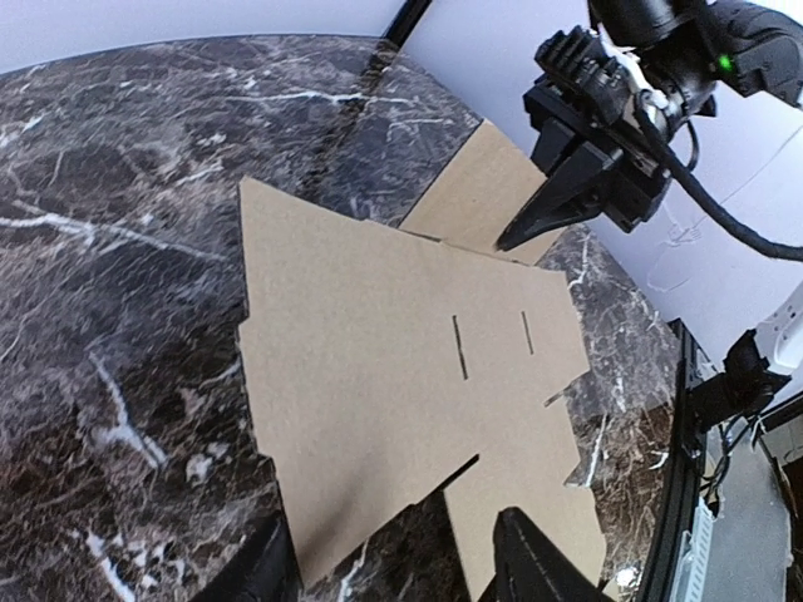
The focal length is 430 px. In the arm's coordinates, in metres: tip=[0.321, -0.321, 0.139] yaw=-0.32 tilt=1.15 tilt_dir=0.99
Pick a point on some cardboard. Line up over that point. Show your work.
Cardboard: at (489, 181)
Spot straight below the gripper: (271, 554)
Gap right in the picture ≈ 0.043 m
Gap up in the picture ≈ 0.148 m
Picture right, in the arm's axes = (cos(yaw), sin(yaw)) = (cos(-0.32), sin(-0.32)) = (0.949, -0.315)
Picture up, in the arm's axes = (-sin(yaw), cos(yaw)) = (0.315, 0.949)
Move = gap right × picture right + gap up × picture up = 0.043 × (0.949, -0.315) + 0.148 × (0.315, 0.949) = (0.087, 0.127) m
Target = tip + move = (0.321, -0.321) + (0.087, 0.127) = (0.408, -0.194) m
Length of the move = √(0.087² + 0.127²) = 0.154 m
Lined up before the move (within 0.02 m)? 0.154 ≥ 0.02, so no
